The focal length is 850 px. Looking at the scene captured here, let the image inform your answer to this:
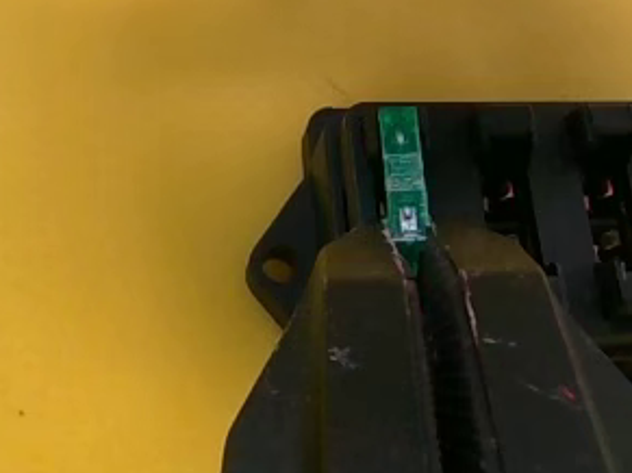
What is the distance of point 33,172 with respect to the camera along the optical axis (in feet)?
0.439

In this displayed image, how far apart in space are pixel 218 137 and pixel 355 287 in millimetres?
73

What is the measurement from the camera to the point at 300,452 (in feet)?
0.206

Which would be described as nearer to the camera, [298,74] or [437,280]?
[437,280]

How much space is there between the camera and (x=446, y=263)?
0.082 m

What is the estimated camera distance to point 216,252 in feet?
0.438

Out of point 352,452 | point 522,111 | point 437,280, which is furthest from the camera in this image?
point 522,111

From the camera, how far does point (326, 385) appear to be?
6.5 cm

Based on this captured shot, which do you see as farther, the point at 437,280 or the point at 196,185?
the point at 196,185

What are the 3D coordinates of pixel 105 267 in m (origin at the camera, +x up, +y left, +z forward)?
(-0.005, 0.032, 0.130)

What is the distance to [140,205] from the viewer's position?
5.30 inches

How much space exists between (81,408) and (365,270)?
0.061 meters

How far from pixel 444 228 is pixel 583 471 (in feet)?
0.129

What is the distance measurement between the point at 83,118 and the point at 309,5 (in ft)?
0.153

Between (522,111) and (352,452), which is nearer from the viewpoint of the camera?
(352,452)

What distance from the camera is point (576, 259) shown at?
4.62 inches

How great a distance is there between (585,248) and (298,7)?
0.230ft

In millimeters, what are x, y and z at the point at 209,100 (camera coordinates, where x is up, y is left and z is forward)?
(23, 18, 144)

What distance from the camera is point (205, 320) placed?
0.129 m

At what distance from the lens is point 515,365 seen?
0.067 m

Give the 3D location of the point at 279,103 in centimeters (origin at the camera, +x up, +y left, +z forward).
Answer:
(2.3, 0.7, 14.6)

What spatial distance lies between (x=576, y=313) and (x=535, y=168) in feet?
0.073

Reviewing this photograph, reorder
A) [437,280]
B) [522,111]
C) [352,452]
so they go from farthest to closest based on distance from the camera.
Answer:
[522,111]
[437,280]
[352,452]
